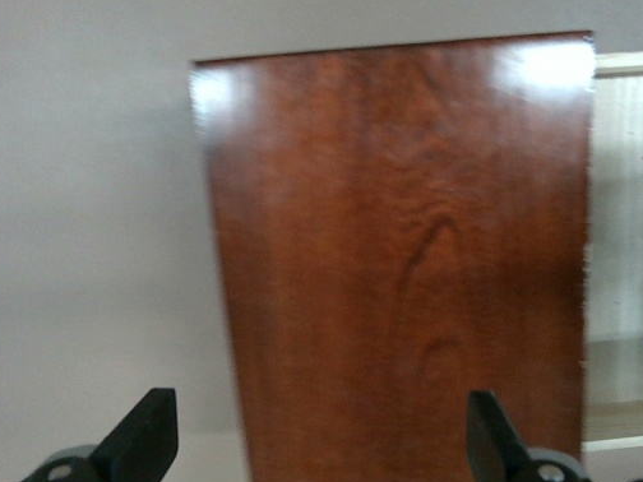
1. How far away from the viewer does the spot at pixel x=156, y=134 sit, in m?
0.54 m
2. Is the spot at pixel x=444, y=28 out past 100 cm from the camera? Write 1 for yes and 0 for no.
0
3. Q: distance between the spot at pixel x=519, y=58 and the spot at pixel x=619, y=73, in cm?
14 cm
